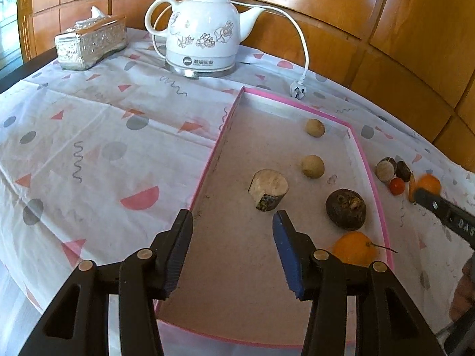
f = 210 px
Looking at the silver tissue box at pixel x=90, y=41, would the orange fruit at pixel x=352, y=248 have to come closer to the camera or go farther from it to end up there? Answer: Farther
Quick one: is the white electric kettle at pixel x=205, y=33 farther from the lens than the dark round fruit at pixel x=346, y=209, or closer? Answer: Farther
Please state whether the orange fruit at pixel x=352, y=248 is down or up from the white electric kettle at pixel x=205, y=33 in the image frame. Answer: Down
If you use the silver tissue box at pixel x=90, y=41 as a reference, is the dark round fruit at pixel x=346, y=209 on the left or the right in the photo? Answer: Right
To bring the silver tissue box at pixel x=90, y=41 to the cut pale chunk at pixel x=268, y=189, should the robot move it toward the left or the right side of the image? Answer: Right
